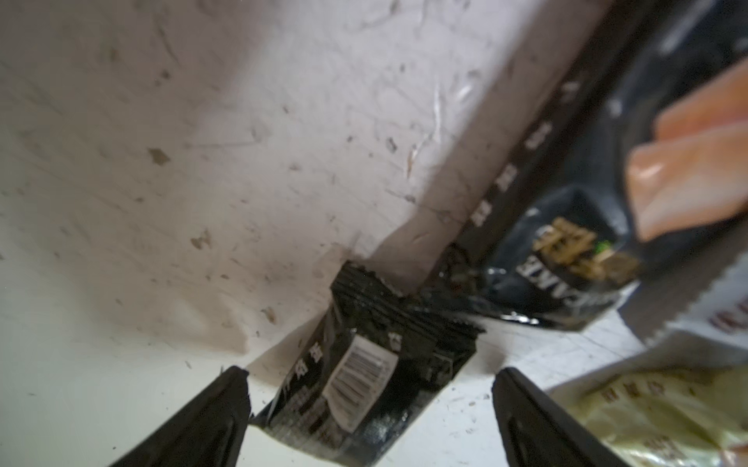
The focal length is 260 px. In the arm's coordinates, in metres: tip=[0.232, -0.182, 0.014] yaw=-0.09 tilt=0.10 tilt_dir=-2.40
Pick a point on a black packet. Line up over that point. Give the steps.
Black packet: pixel (383, 354)
Going straight down, the gripper lands at: (373, 379)
Error right in the image: about 0.003 m
Error up in the image: about 0.027 m
Image right, in the arm's axes = (cos(yaw), sin(yaw)) = (cos(-0.09), sin(-0.09)) = (0.996, -0.090)
Image up, in the arm's axes = (-sin(yaw), cos(yaw)) = (0.090, 0.996)
Move = error right * image right + error up * image up = 0.003 * (0.996, -0.090) + 0.027 * (0.090, 0.996) = (0.005, 0.027) m
Goal = tip + move = (0.232, -0.182) + (0.005, 0.027) = (0.237, -0.155) m
Length of the move = sqrt(0.005^2 + 0.027^2) = 0.027 m
Already lined up (within 0.02 m)? 0.027 >= 0.02, so no
